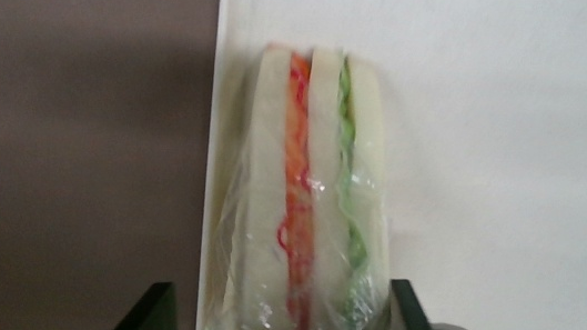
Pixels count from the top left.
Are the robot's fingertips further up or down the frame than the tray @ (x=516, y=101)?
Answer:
down
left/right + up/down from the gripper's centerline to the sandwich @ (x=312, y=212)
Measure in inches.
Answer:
0.1 in right; 1.4 in up
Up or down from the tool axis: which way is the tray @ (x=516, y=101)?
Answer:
up
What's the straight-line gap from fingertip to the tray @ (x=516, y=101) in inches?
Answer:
about 4.7 in
